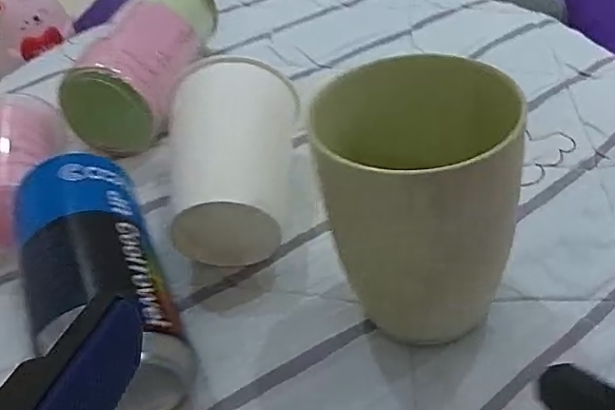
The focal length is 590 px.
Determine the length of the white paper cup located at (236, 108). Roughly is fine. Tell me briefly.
Probably 4 inches.
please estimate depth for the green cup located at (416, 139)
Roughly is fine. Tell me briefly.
10 inches.
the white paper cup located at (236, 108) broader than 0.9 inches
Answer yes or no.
yes
